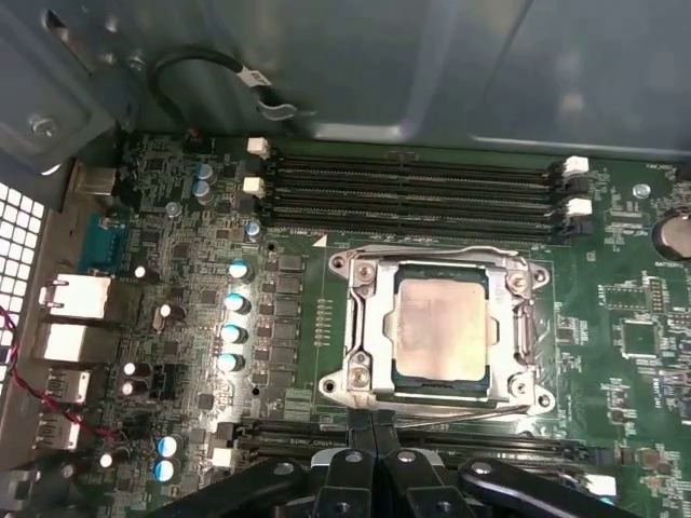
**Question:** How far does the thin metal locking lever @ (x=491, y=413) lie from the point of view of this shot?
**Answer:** About 18.3 cm

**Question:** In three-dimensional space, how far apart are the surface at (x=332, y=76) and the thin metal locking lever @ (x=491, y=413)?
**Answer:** About 15.7 cm

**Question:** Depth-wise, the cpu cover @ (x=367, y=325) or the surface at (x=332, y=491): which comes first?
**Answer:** The surface at (x=332, y=491)

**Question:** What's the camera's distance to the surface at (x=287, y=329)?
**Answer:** About 18.7 cm

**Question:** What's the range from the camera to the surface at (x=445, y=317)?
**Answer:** About 18.7 cm

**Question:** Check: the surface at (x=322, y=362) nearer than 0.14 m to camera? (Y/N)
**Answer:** N

